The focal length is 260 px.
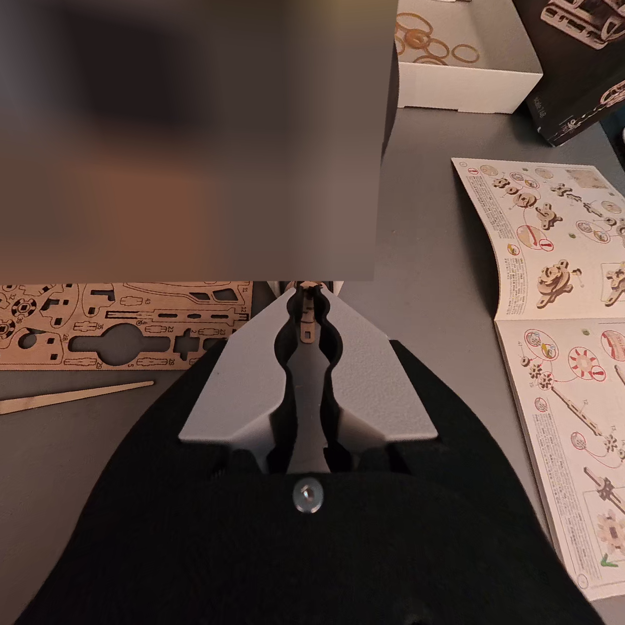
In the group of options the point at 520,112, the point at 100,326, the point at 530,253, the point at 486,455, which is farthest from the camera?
the point at 520,112

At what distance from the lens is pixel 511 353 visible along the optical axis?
0.578 feet

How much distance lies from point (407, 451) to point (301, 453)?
102 millimetres

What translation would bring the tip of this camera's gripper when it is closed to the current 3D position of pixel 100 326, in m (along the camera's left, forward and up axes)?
(0.124, 0.002, -0.021)

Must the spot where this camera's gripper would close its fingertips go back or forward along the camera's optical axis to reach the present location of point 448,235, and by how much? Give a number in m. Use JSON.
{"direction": "forward", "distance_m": 0.051}

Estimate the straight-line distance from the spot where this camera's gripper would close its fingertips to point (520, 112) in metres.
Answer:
0.29

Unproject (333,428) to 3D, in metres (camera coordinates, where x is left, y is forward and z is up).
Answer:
(-0.006, 0.073, -0.032)

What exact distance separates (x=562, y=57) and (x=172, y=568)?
38.6cm

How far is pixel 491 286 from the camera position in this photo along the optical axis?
19.4cm

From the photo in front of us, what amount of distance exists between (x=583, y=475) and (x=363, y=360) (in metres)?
0.18

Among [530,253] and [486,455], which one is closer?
[486,455]

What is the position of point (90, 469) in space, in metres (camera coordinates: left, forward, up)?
(0.114, 0.135, -0.081)

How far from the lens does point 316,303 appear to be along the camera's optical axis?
12.6 centimetres

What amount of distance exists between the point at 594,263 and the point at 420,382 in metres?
0.21

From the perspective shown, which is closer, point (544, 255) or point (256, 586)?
point (256, 586)

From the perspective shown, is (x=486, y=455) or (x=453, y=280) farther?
(x=453, y=280)

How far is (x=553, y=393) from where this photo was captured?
17.1 cm

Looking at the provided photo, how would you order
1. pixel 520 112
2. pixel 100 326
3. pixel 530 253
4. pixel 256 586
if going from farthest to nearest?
pixel 520 112, pixel 530 253, pixel 100 326, pixel 256 586

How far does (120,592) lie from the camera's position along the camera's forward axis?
0.04 m

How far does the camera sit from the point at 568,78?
0.698 feet

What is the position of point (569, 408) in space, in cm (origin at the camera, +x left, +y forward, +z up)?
(-16.6, 16.9, -6.2)

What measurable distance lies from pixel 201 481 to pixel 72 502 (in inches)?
5.27

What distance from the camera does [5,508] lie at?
0.415ft

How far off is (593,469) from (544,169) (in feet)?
0.77

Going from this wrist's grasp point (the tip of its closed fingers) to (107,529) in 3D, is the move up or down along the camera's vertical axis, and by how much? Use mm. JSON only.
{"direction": "down", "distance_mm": 54}

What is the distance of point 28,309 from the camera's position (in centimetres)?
15.4

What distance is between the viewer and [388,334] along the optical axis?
17.5cm
